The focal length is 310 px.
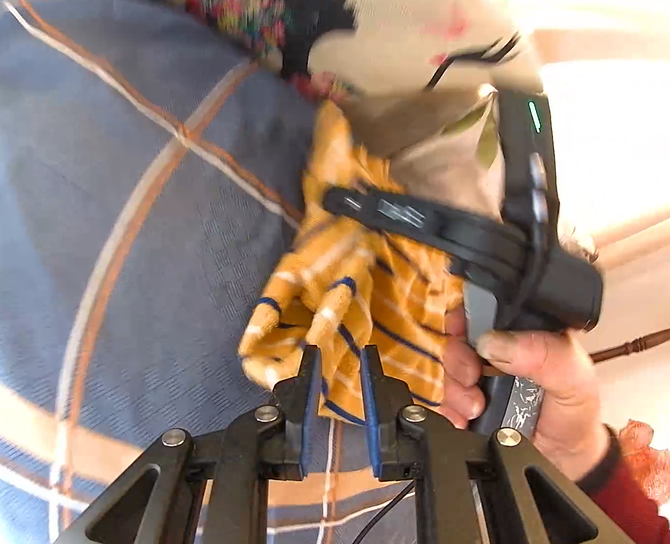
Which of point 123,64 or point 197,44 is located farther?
point 197,44

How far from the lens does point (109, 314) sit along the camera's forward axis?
0.414 ft

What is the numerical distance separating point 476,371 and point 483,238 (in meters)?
0.07

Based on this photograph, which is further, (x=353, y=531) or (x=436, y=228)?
(x=353, y=531)

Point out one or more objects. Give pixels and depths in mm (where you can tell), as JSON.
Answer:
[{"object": "yellow sweater", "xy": [385, 287]}, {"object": "white pillow", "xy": [394, 14], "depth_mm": 167}, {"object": "blue plaid bedspread", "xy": [121, 238], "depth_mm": 139}]

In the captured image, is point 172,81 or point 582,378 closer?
point 582,378

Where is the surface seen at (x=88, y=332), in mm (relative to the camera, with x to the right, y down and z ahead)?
(-124, 30, 115)

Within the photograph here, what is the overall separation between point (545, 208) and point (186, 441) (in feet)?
0.45

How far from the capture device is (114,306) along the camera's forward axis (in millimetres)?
129

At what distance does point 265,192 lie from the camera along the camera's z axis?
0.23m

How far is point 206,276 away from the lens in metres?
0.18

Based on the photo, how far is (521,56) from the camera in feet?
0.59

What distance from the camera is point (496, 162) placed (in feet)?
1.13

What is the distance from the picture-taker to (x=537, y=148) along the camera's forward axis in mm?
96

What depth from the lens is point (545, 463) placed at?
4.9 cm

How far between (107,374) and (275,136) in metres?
0.22

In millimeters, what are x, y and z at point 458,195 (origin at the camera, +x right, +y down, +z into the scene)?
(183, -115, 422)
